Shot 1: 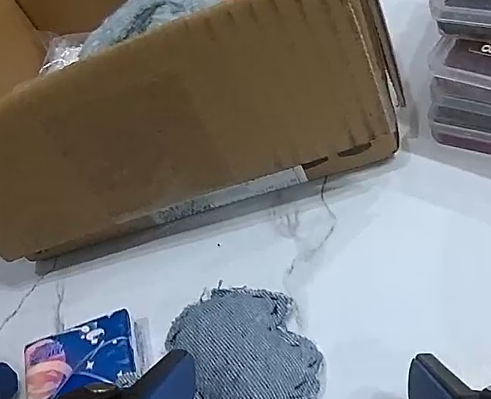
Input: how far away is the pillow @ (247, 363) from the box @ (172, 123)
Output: 3.6 inches.
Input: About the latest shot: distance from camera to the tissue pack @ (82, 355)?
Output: 8.4 inches.
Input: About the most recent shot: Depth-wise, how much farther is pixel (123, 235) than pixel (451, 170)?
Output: 1.9 inches.
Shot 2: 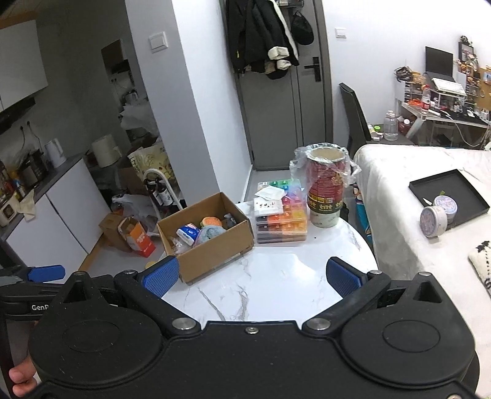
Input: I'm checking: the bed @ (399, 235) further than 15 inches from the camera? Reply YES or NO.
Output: YES.
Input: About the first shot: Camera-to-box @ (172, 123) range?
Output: 8.1 inches.
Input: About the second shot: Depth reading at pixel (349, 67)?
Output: 59.7 inches.
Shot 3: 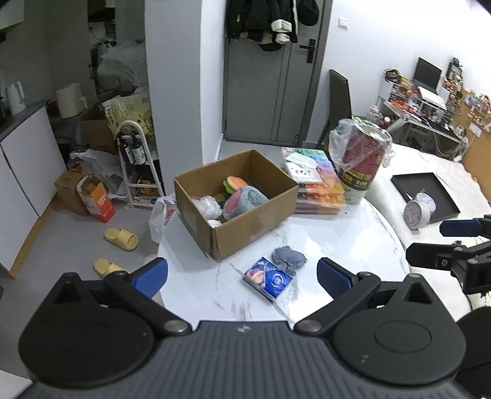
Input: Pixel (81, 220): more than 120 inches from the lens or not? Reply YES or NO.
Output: NO.
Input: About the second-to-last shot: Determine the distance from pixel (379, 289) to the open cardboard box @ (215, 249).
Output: 18.0 inches.
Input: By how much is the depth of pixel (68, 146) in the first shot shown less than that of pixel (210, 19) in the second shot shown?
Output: 35.6 inches.
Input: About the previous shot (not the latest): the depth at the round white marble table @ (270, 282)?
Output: 19.4 inches.
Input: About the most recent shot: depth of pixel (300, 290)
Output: 15.4 inches.
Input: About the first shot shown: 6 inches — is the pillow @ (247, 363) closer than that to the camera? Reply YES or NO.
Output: NO.
